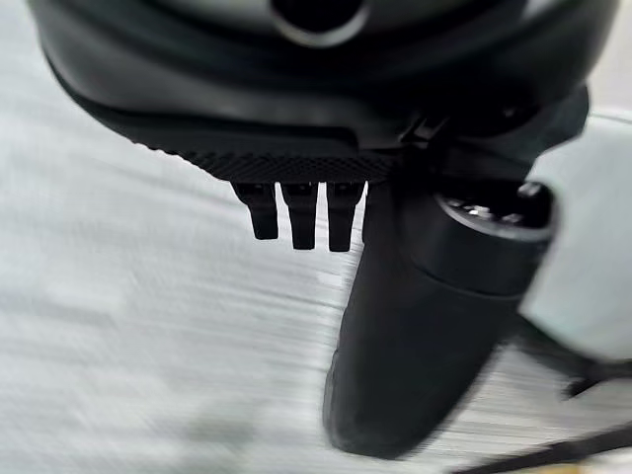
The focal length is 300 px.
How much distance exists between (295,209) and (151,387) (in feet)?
1.829

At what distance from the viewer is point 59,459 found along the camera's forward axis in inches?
16.64

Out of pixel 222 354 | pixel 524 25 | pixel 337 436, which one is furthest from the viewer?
pixel 222 354

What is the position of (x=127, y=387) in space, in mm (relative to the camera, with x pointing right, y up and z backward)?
(-345, -236, -510)

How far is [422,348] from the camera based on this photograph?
66mm

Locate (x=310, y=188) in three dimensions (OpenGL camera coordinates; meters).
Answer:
(-0.007, 0.023, -0.110)

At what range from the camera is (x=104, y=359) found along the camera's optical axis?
522mm

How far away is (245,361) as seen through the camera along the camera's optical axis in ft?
1.988

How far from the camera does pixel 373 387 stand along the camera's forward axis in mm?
76

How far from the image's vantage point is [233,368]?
589mm

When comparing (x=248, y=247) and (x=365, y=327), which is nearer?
(x=365, y=327)

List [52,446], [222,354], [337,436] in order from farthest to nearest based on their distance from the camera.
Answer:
1. [222,354]
2. [52,446]
3. [337,436]

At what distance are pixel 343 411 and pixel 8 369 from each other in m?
0.655

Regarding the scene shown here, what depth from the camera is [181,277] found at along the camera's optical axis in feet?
2.198

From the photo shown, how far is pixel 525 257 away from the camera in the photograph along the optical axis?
0.176 feet

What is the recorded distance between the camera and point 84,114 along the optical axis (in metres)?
0.876

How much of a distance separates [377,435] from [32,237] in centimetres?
82.1

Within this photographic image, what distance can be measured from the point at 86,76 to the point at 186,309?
65.7 cm

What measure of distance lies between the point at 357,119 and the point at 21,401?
26.34 inches

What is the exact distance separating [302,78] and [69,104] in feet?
3.949

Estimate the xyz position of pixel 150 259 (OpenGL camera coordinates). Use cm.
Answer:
(-40.4, -2.3, -67.3)

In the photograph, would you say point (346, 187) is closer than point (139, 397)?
Yes

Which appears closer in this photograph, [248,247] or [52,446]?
[52,446]
